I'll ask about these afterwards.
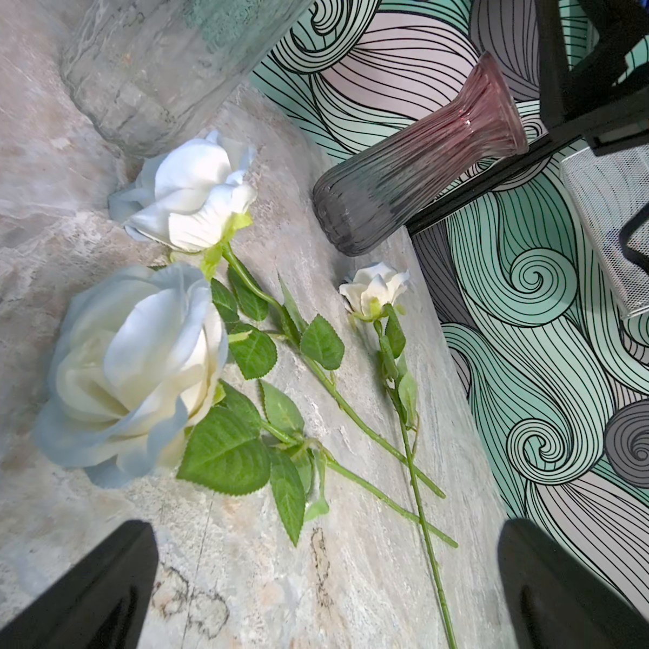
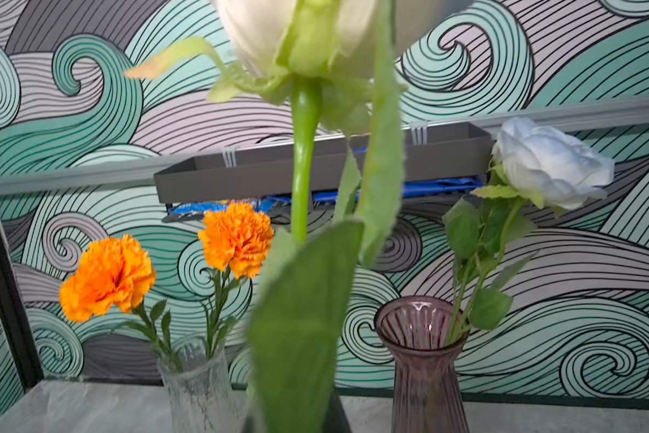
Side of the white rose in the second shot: right.
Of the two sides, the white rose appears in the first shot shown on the left.
